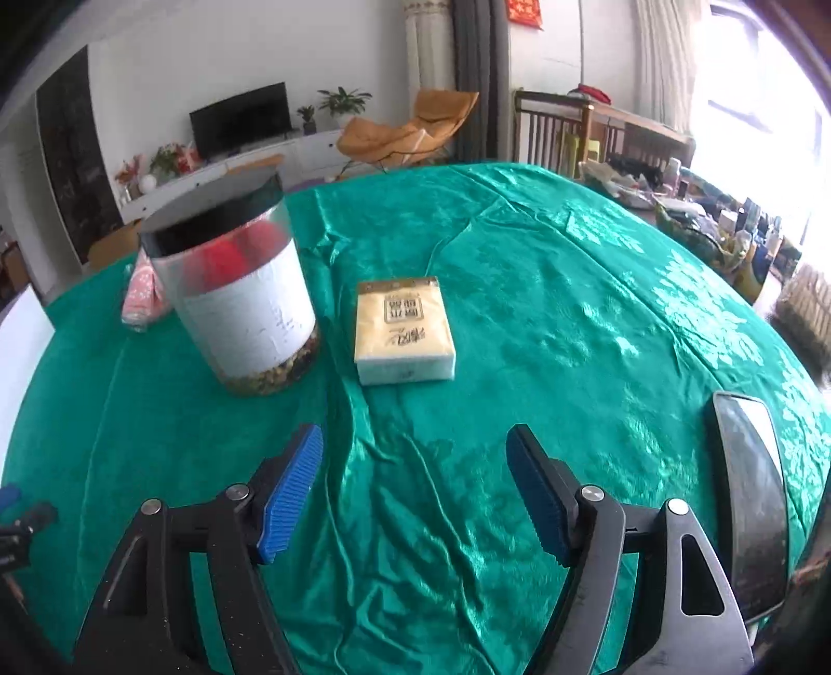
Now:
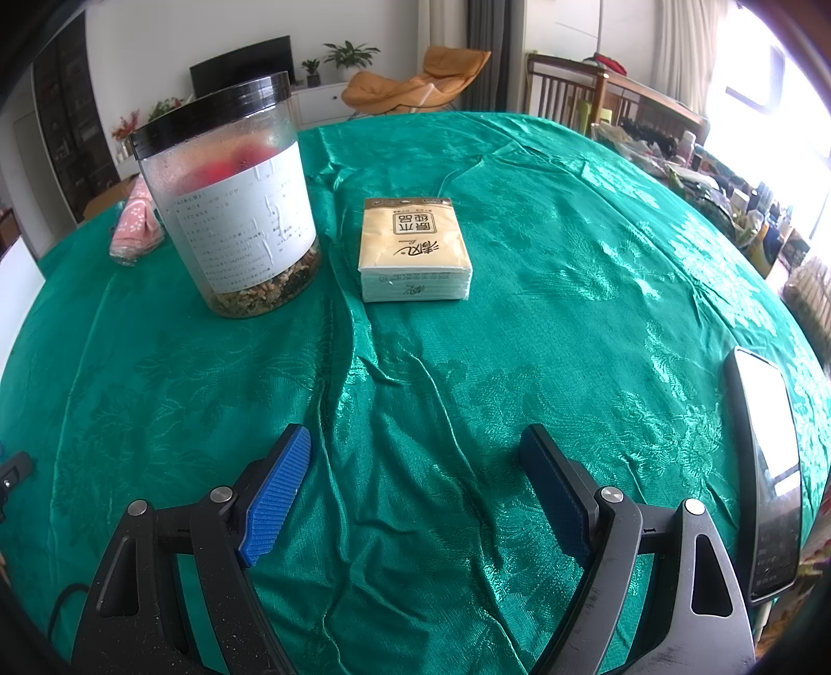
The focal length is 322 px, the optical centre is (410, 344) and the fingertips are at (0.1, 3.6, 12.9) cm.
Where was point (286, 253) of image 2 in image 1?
[290, 343]
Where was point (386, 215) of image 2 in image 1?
[378, 302]
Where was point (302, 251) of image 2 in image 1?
[303, 339]
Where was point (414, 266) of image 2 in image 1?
[404, 355]
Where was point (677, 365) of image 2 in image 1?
[652, 420]
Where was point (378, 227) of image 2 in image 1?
[371, 316]
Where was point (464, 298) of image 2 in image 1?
[450, 378]
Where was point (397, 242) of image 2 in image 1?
[387, 331]
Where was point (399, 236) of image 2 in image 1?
[389, 325]
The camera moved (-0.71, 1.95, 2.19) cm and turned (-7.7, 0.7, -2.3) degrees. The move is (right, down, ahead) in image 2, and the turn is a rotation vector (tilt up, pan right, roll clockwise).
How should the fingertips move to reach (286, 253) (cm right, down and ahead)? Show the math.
Match in image 1: (290, 343)
Lens distortion: too large to triangulate
Depth by eye ≈ 15.1 cm
Right of the camera ≈ -6.3 cm
Down from the camera ≈ -4.7 cm
Offset = (right, down, depth) - fingertips = (-6.3, -4.7, 15.1) - (0.1, 3.6, 12.9) = (-6.4, -8.3, 2.2) cm
Between the fingers? no
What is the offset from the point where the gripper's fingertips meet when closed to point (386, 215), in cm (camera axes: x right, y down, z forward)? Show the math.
Match in image 1: (378, 302)
Lens distortion: too large to triangulate
Depth by eye ≈ 17.3 cm
Right of the camera ≈ -1.4 cm
Down from the camera ≈ -7.3 cm
Offset = (right, down, depth) - fingertips = (-1.4, -7.3, 17.3) - (0.1, 3.6, 12.9) = (-1.5, -10.9, 4.4) cm
Between the fingers? no
